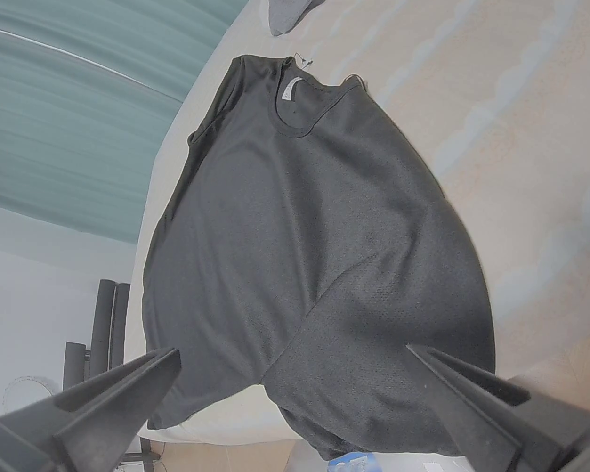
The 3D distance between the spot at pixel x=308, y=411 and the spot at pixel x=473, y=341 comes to 4.4 inches.
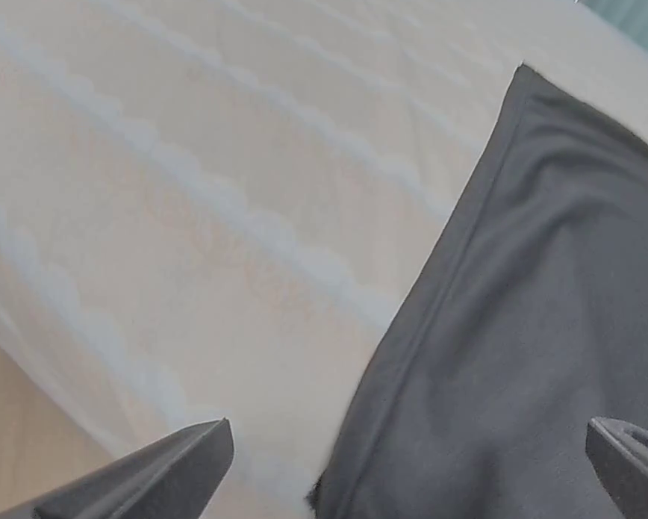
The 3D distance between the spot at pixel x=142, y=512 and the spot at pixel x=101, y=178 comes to 5.9 inches.
